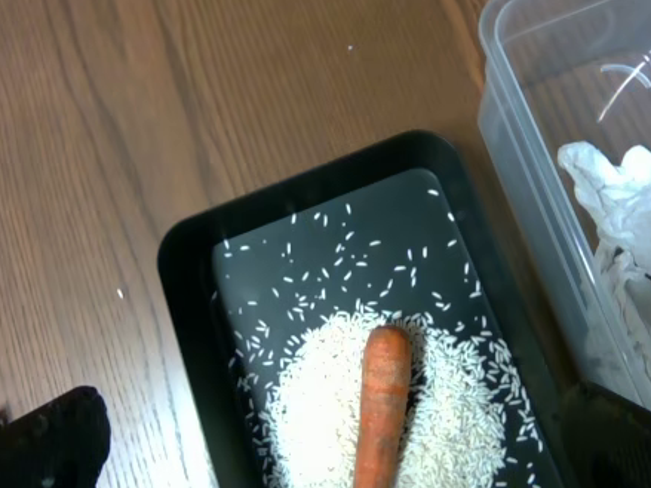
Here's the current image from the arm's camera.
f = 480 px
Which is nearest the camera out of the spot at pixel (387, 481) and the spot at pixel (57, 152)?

spot at pixel (387, 481)

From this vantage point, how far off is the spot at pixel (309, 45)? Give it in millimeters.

336

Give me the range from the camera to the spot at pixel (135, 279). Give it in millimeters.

333

